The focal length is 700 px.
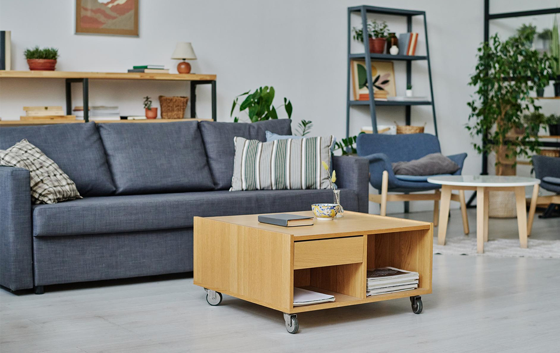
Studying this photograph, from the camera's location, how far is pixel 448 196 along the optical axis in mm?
4770

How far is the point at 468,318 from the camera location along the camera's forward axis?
117 inches

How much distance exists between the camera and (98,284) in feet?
12.0

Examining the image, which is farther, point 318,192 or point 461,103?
point 461,103

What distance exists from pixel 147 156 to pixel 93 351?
73.3 inches

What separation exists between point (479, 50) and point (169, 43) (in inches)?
121

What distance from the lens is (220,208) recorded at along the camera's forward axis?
12.6ft

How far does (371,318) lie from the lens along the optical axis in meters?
2.98

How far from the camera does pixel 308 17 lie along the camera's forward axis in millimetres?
6148

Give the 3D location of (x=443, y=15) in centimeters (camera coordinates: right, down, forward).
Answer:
(163, -160, 696)

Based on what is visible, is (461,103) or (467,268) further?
(461,103)

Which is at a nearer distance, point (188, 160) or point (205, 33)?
point (188, 160)

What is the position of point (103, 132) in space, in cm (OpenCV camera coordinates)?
(-105, -26, 417)

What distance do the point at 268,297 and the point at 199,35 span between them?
3.26 m

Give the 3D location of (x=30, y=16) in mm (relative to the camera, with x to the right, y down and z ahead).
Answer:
(-1742, -1114, 4891)

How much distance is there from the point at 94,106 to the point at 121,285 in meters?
1.85

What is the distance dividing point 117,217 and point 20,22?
2086 millimetres

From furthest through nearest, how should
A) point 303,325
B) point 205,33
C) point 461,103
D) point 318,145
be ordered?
point 461,103
point 205,33
point 318,145
point 303,325

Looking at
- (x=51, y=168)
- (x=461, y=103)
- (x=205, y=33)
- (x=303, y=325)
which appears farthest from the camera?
(x=461, y=103)

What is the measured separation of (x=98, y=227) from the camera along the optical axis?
3.48 m

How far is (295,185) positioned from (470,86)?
364cm

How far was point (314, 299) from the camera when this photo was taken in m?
2.80

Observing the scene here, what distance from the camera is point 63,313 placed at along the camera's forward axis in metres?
3.04
